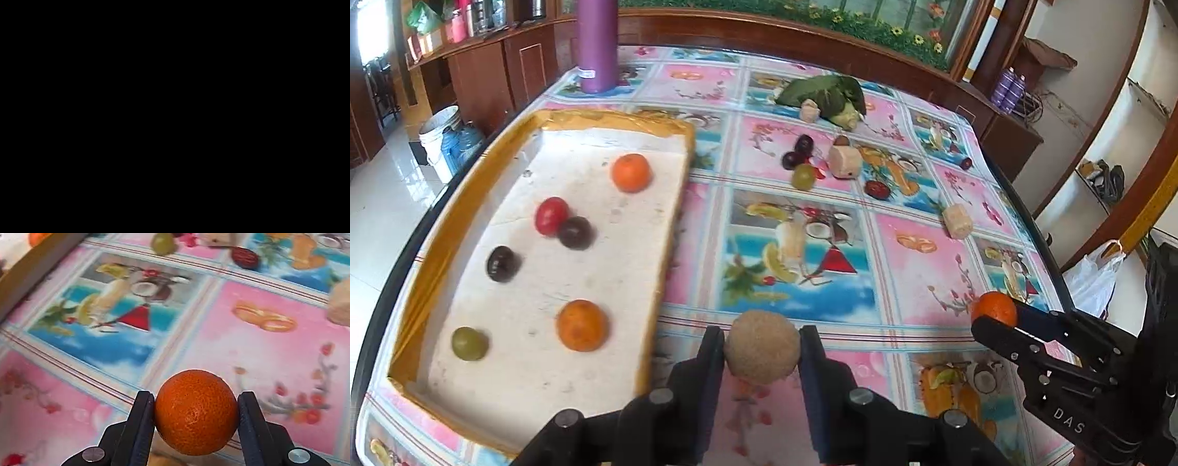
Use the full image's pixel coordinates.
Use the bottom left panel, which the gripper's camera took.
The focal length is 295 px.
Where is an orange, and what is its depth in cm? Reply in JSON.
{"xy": [195, 418], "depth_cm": 10.4}
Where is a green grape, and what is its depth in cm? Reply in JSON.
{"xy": [162, 242], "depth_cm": 28.8}
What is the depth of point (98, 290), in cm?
27.1
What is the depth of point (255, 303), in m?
0.245
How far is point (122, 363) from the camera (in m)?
0.214
